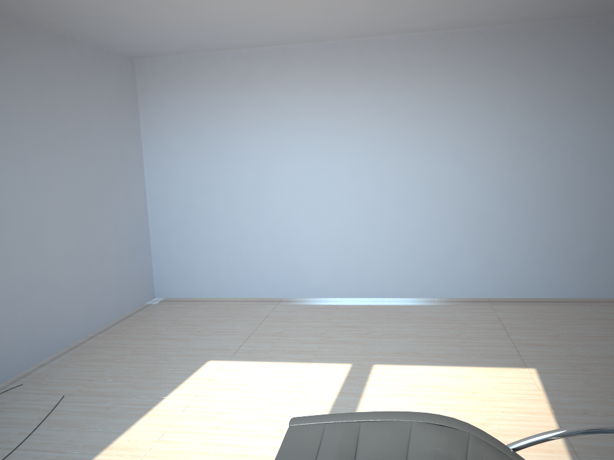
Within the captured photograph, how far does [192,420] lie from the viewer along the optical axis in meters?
3.46

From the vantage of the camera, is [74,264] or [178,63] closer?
[74,264]

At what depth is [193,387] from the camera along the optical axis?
13.0 feet

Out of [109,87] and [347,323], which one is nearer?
[347,323]

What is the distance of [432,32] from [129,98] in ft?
11.3

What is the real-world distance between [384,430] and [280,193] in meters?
4.52

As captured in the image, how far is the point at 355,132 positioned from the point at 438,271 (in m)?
1.81

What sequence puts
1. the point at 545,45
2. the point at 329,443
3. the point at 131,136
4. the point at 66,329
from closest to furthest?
the point at 329,443
the point at 66,329
the point at 545,45
the point at 131,136

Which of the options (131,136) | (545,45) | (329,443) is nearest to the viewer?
(329,443)

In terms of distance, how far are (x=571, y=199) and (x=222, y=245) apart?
3.91 metres

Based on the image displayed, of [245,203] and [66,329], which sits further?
[245,203]

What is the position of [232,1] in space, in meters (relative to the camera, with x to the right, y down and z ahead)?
(-0.59, -1.83, 4.26)

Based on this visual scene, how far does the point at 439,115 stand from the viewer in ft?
18.8

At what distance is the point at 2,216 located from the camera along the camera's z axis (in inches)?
164

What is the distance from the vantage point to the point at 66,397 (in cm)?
391

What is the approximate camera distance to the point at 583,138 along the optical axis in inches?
216

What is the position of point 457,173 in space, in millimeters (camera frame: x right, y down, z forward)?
(1629, -608, 5767)

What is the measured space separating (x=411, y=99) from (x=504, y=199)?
1475 mm

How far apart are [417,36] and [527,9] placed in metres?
1.14

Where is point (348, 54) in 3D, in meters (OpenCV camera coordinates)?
(0.46, -1.92, 5.81)

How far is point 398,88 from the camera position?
5764 mm

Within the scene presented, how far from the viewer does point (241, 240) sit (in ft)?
20.8

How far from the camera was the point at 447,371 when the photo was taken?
4038 millimetres
